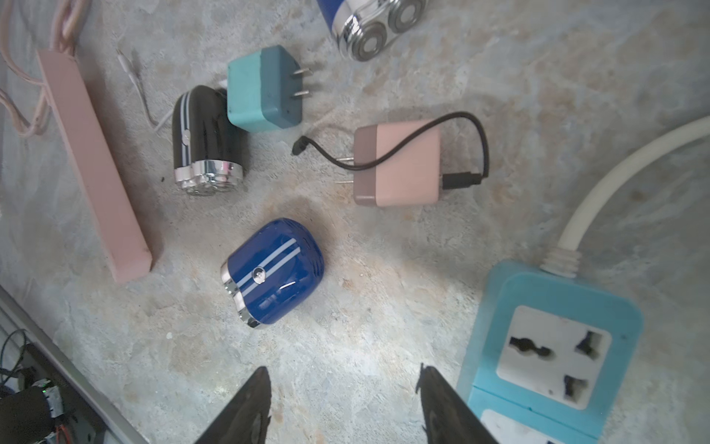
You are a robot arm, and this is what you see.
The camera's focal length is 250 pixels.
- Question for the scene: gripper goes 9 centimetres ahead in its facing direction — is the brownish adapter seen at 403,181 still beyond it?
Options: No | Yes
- No
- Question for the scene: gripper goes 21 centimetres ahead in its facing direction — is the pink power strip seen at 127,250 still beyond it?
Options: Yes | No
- No
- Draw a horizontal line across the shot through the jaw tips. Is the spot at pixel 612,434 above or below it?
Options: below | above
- below
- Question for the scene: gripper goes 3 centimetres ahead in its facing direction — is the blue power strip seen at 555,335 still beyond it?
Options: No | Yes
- No
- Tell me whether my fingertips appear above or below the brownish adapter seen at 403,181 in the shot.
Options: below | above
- below
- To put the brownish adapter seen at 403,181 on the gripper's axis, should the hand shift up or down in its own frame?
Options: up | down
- up
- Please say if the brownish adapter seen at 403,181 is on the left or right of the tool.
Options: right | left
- right
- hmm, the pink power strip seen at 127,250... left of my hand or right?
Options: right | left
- left
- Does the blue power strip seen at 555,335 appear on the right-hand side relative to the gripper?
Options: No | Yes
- Yes
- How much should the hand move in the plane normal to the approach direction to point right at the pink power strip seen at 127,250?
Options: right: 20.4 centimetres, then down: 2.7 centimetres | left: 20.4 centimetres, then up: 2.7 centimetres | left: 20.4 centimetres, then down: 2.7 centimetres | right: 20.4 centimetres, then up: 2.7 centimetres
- left: 20.4 centimetres, then down: 2.7 centimetres
